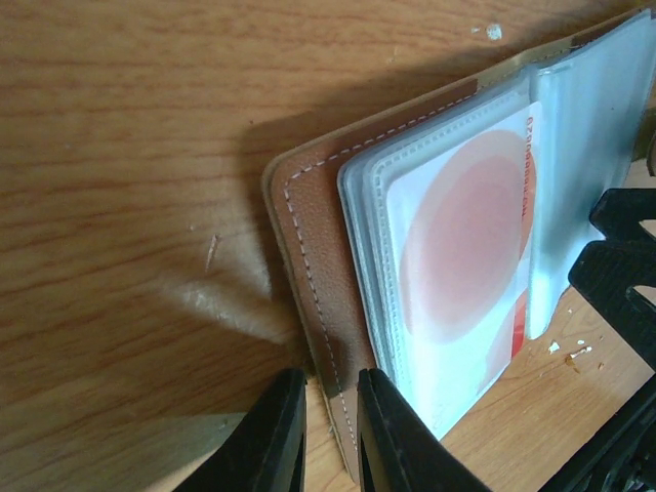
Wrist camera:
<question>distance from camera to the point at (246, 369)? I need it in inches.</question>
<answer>3.4 in.</answer>
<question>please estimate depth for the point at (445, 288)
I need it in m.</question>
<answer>I'd say 0.096 m.</answer>
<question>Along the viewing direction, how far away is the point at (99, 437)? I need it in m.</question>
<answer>Approximately 0.072 m.</answer>
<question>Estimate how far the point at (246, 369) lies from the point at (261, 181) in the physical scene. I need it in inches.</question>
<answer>It comes to 1.6 in.</answer>
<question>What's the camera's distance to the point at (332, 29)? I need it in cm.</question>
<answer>Around 7.4 cm.</answer>
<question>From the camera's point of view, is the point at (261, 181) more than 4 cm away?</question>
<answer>yes</answer>
